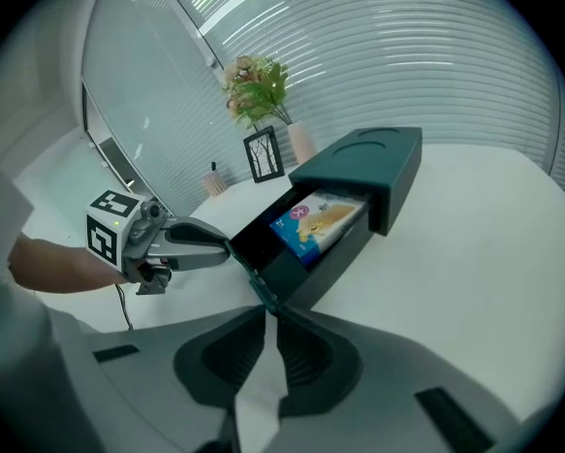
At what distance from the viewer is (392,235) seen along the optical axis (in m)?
0.15

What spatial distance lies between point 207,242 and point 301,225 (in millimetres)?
125

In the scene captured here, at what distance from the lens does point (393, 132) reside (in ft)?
0.70

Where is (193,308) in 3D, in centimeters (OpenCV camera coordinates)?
(-14.2, 13.2, 18.9)

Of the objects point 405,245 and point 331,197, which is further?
point 331,197

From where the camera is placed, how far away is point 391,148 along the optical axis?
0.17 metres

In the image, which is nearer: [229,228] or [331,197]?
[331,197]

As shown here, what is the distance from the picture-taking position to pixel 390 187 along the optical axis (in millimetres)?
117

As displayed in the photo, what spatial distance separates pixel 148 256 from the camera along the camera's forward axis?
13.1 centimetres

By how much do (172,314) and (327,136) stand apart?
0.58 m

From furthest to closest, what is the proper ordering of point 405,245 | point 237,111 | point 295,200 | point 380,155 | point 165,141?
point 165,141 > point 237,111 > point 295,200 > point 380,155 > point 405,245

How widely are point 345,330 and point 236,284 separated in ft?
0.56

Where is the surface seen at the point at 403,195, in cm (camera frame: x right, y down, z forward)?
(15.8, -4.2, 16.0)

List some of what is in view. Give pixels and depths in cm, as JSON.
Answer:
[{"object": "package", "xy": [316, 221], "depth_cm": 17.6}]

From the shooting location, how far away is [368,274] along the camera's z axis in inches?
5.38

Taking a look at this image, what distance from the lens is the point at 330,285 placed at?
0.14 meters

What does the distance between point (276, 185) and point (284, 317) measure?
359mm

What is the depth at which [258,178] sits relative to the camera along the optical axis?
476mm
